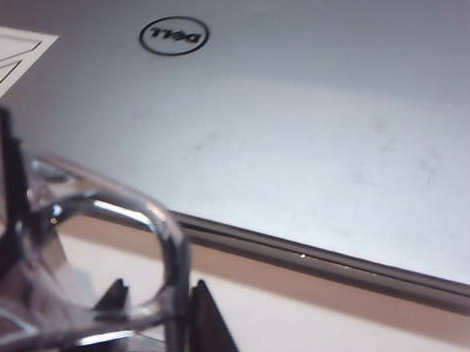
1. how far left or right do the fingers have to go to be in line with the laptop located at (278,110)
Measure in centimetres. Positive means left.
-4.1
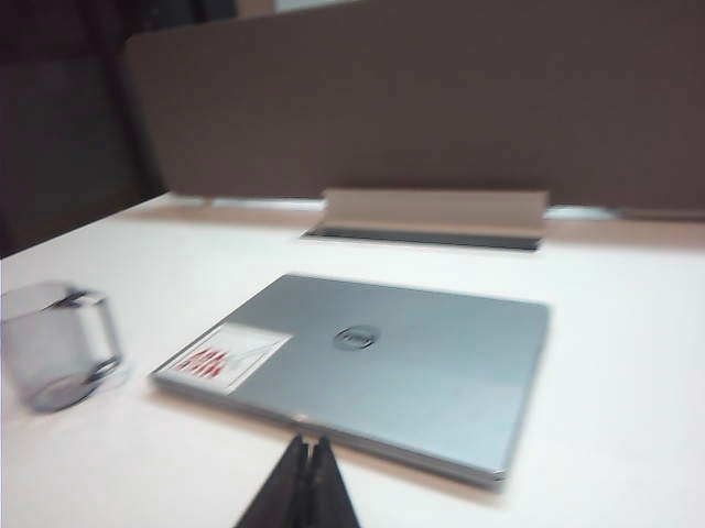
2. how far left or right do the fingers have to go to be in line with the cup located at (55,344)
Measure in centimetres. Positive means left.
+26.3
